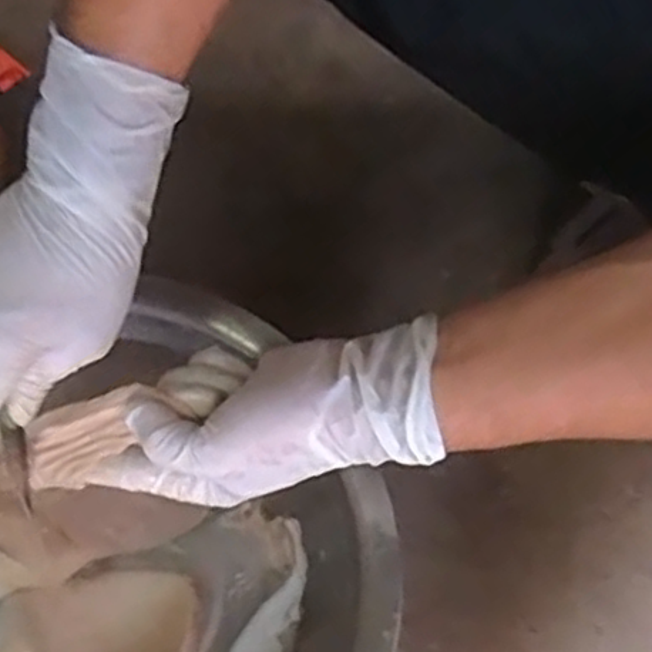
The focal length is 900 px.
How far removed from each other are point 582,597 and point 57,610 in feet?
1.060

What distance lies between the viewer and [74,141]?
38.5 centimetres

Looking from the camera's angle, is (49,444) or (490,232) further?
(490,232)

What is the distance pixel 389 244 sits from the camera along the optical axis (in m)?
0.657

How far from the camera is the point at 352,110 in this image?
28.08 inches

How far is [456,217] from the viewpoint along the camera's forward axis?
65.9 cm

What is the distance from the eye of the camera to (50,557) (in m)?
0.507

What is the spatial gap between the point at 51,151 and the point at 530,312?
21.4cm

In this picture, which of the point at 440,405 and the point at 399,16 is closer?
the point at 440,405

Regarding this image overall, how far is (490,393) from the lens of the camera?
364 mm

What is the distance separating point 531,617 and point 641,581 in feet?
0.242

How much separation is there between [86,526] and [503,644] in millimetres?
265

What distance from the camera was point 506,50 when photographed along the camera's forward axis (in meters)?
0.477

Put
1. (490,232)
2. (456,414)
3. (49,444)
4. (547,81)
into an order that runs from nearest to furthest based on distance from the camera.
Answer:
(456,414) → (49,444) → (547,81) → (490,232)

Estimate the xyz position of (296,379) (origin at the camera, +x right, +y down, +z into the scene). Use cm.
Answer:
(-1.3, 2.4, 40.1)

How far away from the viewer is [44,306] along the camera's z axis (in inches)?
15.61

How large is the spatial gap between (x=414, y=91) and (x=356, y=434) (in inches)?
15.52

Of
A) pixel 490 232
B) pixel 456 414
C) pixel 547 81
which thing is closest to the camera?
pixel 456 414

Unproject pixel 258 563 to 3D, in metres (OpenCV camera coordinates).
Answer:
(-0.042, 0.145, 0.539)

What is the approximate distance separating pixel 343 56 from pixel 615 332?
460 millimetres

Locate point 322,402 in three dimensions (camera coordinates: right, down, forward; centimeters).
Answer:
(-0.2, 3.3, 38.8)

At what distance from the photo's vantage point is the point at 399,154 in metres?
0.688
